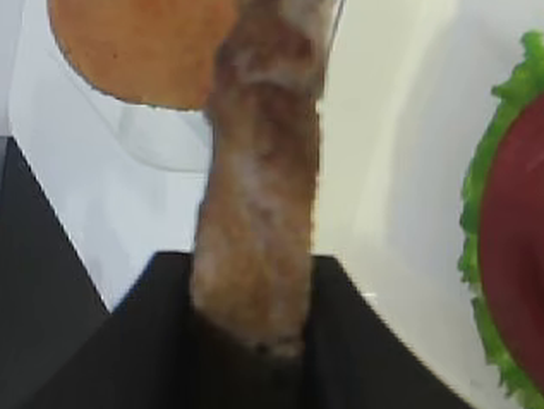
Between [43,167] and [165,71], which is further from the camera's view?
[43,167]

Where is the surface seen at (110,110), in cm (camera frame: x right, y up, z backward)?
(-10.3, 6.0, -53.1)

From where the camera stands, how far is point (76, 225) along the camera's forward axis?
0.59 meters

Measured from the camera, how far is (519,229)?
201mm

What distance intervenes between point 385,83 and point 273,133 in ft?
0.62

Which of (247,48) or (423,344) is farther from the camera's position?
(423,344)

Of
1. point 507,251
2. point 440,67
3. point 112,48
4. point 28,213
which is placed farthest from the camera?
point 28,213

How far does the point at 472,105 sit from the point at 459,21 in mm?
27

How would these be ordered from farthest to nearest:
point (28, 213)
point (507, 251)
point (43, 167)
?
point (28, 213) > point (43, 167) > point (507, 251)

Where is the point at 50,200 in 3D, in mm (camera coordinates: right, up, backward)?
(-170, 3, -642)

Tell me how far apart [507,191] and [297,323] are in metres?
0.12

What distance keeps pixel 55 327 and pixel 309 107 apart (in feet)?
1.98

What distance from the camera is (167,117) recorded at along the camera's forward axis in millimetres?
456

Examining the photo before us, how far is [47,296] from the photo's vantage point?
2.283ft

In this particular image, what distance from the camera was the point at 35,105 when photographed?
0.69 metres

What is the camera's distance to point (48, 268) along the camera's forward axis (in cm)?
69.1

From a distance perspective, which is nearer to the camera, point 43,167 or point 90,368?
point 90,368

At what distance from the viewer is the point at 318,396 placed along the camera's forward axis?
95mm

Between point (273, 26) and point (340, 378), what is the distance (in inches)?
1.84

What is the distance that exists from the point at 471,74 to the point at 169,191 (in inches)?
9.21

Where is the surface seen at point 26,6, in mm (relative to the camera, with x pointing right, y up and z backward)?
(-217, 175, -726)

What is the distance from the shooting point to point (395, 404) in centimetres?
8.1

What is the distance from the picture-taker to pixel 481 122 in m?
0.25
